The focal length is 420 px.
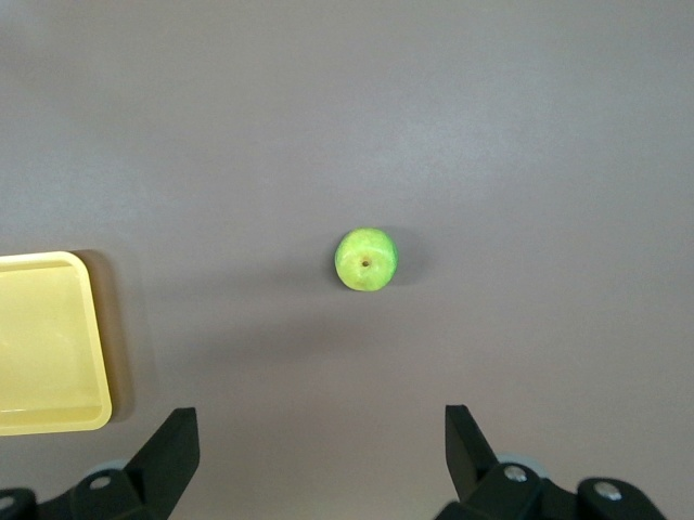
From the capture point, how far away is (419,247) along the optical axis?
0.569 metres

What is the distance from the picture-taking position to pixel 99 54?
0.558 meters

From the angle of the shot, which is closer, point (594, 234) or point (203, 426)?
point (594, 234)

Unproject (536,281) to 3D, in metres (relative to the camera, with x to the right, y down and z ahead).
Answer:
(0.252, 0.026, 0.565)

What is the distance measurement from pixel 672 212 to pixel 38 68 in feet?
2.846

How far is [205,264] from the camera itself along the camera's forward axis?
1.941 feet

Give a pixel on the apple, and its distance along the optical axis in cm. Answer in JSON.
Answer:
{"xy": [367, 260], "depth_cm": 51.4}

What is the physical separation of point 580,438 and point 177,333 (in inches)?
23.60

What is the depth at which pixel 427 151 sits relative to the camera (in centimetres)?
54.9

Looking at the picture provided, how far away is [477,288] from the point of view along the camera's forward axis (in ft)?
1.875

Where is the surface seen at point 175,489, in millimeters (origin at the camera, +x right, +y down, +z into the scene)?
(-54, 70, 128)

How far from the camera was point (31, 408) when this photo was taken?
63.6cm

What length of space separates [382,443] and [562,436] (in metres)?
0.257

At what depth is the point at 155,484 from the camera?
11.7 centimetres

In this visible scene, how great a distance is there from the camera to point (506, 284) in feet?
1.864

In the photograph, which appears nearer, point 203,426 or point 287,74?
point 287,74

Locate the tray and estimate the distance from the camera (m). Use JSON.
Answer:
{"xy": [43, 341], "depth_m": 0.619}

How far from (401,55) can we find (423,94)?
0.185ft
